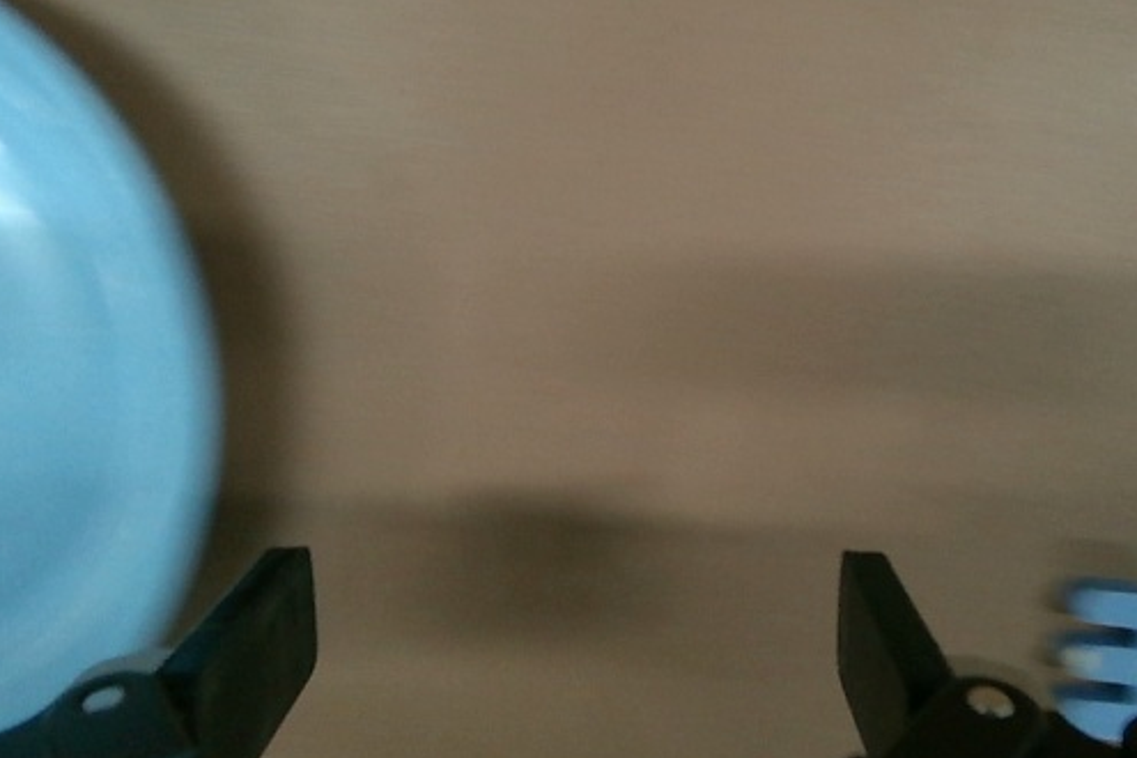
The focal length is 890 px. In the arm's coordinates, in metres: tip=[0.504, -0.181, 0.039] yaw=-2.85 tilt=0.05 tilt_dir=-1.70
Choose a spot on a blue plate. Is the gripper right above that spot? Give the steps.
Blue plate: at (51, 334)
Going straight down, the gripper lands at: (585, 518)
Offset right in the picture: about -0.119 m
Offset up in the picture: about 0.047 m
Picture right, in the arm's axes = (cos(yaw), sin(yaw)) = (cos(-2.85), sin(-2.85)) = (-0.958, -0.287)
Picture up, in the arm's axes = (-sin(yaw), cos(yaw)) = (0.287, -0.958)
Move = offset right * picture right + offset up * picture up = -0.119 * (-0.958, -0.287) + 0.047 * (0.287, -0.958) = (0.127, -0.011) m
New position = tip + move = (0.504, -0.181) + (0.127, -0.011) = (0.631, -0.192) m
Distance to move = sqrt(0.127^2 + (-0.011)^2) = 0.127 m
Lined up (within 0.02 m)? 0.127 >= 0.02, so no
